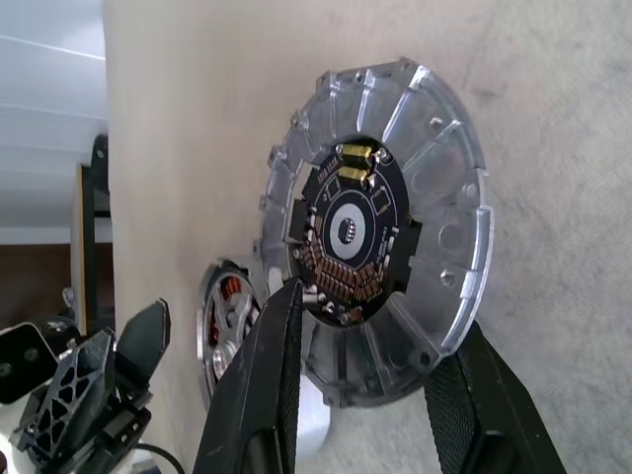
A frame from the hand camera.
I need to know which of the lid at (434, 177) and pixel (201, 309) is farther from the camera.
pixel (201, 309)
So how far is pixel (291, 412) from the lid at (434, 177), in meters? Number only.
0.053
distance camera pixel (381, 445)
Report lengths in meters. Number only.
0.126
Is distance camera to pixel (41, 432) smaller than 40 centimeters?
Yes
